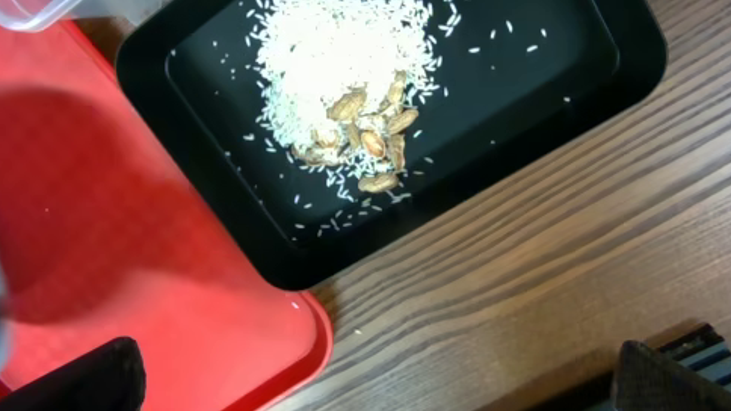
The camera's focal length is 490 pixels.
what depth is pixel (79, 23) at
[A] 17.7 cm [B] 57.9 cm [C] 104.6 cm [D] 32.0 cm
D
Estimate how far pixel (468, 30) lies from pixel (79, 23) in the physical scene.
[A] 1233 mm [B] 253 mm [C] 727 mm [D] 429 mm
B
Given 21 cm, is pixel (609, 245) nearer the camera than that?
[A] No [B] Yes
A
